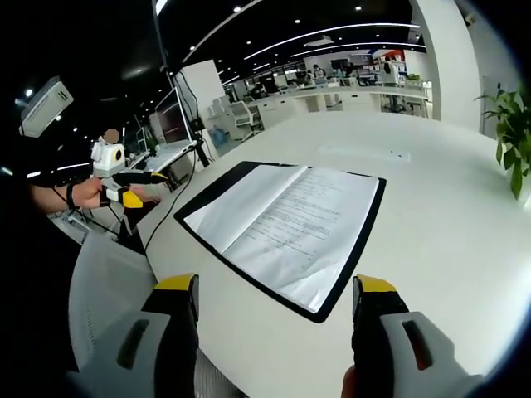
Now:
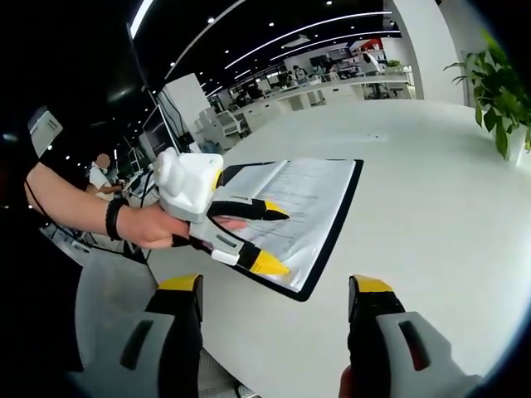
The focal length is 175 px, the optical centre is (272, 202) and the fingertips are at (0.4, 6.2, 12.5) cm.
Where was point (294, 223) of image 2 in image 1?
[314, 238]
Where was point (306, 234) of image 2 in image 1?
[326, 253]
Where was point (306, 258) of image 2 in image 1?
[326, 279]
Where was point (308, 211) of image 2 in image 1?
[329, 227]
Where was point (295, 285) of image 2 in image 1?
[313, 306]
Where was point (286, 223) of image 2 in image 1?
[306, 237]
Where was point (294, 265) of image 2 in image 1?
[312, 285]
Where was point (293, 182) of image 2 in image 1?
[314, 193]
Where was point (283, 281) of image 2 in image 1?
[300, 300]
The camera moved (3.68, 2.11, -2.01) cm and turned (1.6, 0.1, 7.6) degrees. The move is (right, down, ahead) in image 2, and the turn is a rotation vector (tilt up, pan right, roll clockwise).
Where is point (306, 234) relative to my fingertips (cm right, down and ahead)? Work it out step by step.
Match in image 1: (326, 253)
Lens distortion: too large to triangulate
Estimated depth ~ 24.9 cm
Right of the camera ~ 4.9 cm
Down from the camera ~ 4.7 cm
From the fingertips = (right, down, depth) - fingertips = (4.9, 4.7, 24.9) - (0.4, 6.2, 12.5) = (4.5, -1.5, 12.4) cm
Between the fingers? no
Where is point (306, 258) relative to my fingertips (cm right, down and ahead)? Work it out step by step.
Match in image 1: (326, 279)
Lens distortion: too large to triangulate
Estimated depth ~ 22.0 cm
Right of the camera ~ 4.5 cm
Down from the camera ~ 7.4 cm
From the fingertips = (right, down, depth) - fingertips = (4.5, 7.4, 22.0) - (0.4, 6.2, 12.5) = (4.1, 1.2, 9.5) cm
Between the fingers? no
